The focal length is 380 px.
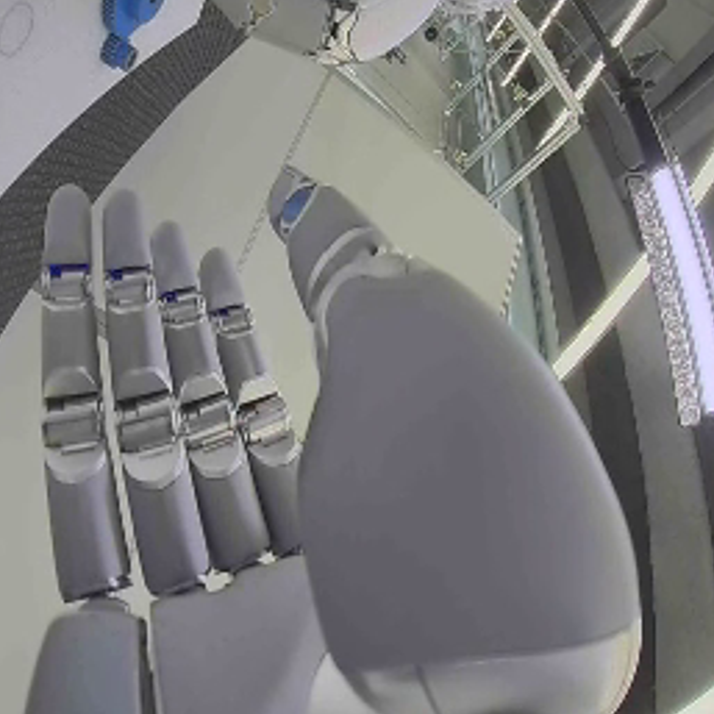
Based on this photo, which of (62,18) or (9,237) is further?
(9,237)

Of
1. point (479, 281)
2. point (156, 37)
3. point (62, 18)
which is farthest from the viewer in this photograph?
point (479, 281)

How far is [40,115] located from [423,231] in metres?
1.094

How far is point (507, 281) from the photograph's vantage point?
4.233ft

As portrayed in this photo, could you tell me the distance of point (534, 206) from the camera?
2.303 meters

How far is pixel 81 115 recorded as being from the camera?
207mm

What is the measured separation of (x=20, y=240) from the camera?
207 millimetres

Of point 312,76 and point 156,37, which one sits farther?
point 312,76

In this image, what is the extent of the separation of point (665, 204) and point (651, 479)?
160.8 cm

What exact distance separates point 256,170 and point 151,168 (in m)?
0.285

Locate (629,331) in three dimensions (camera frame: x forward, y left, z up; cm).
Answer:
(178.6, -152.6, 9.0)

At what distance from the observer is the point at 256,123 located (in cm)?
93.9

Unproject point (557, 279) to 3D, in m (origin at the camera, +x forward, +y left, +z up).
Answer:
(2.206, -1.293, 0.386)

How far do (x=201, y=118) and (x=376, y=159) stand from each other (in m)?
0.525

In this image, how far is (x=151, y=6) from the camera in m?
0.179

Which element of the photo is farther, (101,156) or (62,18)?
(101,156)

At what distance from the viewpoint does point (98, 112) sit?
23.1 cm

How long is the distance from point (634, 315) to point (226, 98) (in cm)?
212.6

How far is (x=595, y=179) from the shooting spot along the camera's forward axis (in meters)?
2.111

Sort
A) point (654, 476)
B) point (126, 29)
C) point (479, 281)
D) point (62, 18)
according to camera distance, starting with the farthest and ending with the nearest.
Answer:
point (654, 476)
point (479, 281)
point (126, 29)
point (62, 18)

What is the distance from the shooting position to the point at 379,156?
108.5 cm

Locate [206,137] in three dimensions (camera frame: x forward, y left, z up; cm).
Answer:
(88.6, 40.2, 46.9)

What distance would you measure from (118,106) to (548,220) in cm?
265.3
